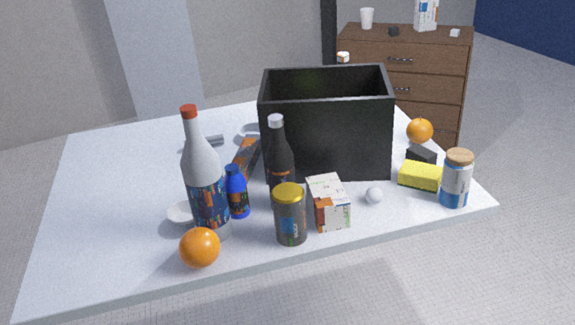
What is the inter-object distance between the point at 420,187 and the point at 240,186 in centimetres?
41.2

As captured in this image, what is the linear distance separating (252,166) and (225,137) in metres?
0.204

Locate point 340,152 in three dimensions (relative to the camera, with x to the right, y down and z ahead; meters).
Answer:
(0.122, -0.024, 1.042)

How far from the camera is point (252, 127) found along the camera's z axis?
4.371ft

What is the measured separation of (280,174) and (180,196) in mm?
290

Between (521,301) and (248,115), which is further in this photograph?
(521,301)

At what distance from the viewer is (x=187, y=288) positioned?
34.63 inches

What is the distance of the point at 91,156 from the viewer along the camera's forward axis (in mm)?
1282

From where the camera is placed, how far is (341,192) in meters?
0.946

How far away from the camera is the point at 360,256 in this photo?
2.150 meters

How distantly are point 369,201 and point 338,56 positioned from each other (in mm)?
394

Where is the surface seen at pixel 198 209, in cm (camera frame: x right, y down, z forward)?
(-17.6, 9.4, 89.8)

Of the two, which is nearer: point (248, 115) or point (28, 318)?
point (28, 318)

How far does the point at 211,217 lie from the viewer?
908 millimetres

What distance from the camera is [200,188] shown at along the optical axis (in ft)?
2.837

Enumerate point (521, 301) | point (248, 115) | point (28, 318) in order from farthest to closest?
point (521, 301)
point (248, 115)
point (28, 318)

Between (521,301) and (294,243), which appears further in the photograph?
(521,301)

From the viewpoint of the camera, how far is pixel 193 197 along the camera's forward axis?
884mm

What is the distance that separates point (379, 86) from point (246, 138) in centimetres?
37.9

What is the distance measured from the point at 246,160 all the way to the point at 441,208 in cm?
47.8

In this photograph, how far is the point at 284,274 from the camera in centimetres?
209.7

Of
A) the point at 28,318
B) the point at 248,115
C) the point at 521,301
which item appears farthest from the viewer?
the point at 521,301

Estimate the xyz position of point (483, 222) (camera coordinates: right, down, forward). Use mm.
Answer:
(989, 304, 2272)
